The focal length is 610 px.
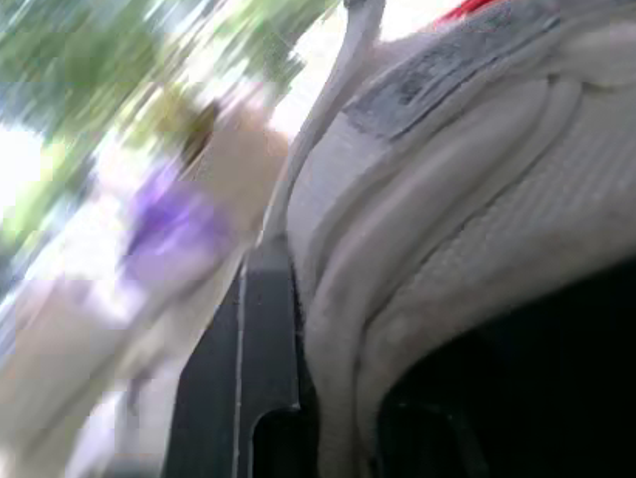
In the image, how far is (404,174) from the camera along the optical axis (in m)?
0.067

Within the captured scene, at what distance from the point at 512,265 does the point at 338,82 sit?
0.053 meters

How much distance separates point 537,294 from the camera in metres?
0.065

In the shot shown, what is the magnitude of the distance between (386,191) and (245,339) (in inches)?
0.89

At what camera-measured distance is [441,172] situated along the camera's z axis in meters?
0.066

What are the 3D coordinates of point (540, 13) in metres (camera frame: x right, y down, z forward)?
(0.029, -0.029, 0.079)

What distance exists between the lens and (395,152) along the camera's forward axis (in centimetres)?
6.9

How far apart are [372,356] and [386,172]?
0.067 feet

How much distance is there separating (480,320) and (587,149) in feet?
0.073

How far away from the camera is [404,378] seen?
2.53 inches

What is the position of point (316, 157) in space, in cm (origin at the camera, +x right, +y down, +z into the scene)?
(0.0, -1.2, 9.0)

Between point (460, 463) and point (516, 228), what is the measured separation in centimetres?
2.4

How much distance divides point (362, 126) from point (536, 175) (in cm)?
2.4

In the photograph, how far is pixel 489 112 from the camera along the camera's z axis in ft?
0.225

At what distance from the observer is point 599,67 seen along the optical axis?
0.071 metres

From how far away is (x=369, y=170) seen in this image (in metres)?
0.071

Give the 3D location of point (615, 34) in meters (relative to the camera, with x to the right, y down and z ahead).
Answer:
(0.036, -0.025, 0.074)

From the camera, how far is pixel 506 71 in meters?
0.072
